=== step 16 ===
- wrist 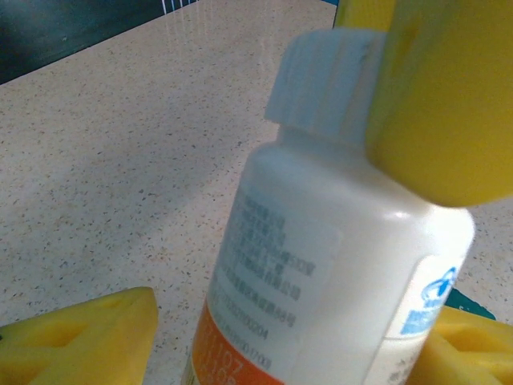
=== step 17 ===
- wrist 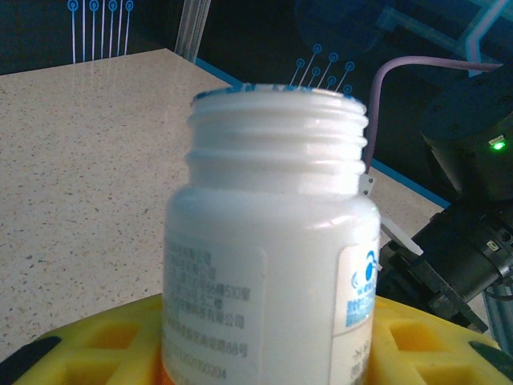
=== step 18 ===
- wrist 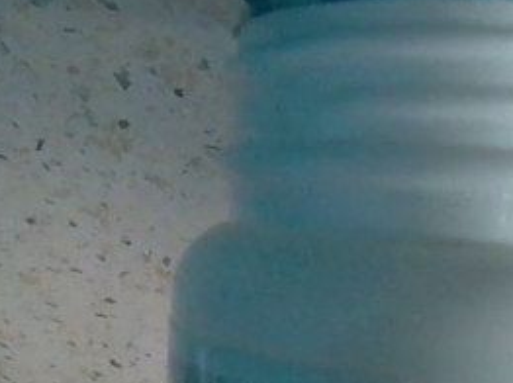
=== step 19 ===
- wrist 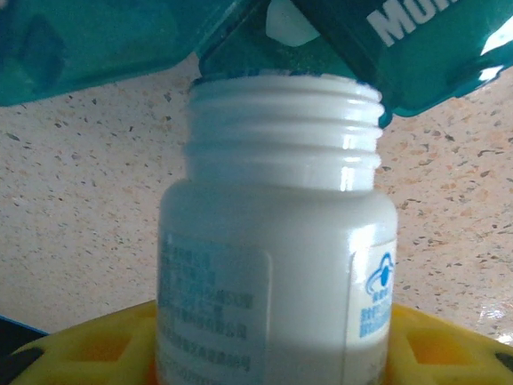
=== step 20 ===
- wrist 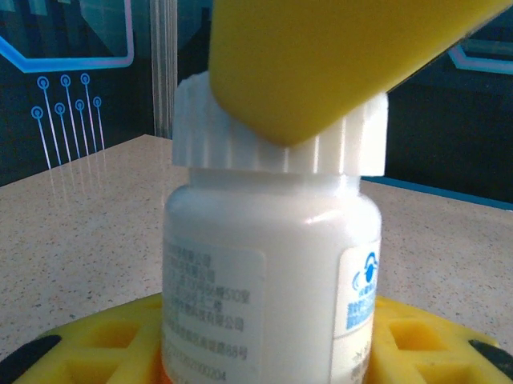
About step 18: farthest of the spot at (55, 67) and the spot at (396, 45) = spot at (55, 67)
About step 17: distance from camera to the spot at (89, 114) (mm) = 416
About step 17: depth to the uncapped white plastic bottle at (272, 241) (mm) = 52
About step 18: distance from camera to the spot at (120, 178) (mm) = 137
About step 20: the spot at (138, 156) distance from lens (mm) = 558
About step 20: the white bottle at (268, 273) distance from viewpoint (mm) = 47
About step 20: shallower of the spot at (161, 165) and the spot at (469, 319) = spot at (469, 319)
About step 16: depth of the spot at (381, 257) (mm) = 40
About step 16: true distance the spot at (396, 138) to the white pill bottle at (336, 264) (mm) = 18
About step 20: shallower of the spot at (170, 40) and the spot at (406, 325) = spot at (406, 325)
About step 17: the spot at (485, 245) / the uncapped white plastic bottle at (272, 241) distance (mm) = 220
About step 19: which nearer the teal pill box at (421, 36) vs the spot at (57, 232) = teal pill box at (421, 36)
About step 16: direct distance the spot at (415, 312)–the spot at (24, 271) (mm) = 274
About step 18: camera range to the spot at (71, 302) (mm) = 168
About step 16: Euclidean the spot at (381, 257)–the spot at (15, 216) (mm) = 309
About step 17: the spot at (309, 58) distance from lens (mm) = 634
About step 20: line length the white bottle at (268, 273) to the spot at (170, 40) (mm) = 678
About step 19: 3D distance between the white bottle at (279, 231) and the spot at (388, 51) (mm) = 39
